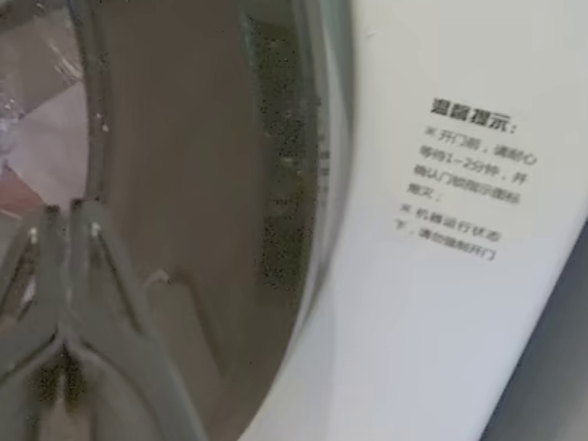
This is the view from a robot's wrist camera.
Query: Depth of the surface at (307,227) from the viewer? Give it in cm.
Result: 19.9 centimetres
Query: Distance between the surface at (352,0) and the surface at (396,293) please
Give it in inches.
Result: 3.8 inches
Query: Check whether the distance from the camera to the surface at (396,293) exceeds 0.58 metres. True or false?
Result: false
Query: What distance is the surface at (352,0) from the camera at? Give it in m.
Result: 0.207 metres
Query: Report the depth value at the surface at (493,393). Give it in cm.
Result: 26.4 centimetres
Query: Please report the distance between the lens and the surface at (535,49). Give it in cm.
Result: 20.1 centimetres
